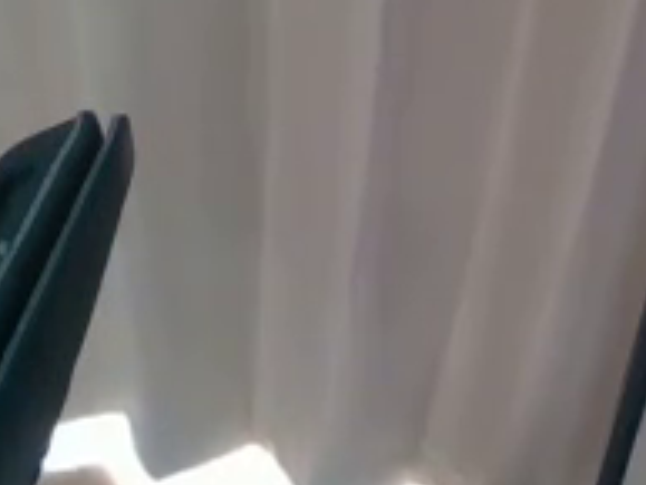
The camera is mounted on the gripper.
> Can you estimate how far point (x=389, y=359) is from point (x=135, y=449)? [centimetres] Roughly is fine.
35
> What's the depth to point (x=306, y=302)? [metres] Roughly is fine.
1.06
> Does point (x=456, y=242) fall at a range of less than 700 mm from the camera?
No.
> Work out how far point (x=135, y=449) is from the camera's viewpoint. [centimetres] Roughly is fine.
126
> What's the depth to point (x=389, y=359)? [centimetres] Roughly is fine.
107
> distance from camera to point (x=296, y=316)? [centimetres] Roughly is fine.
109
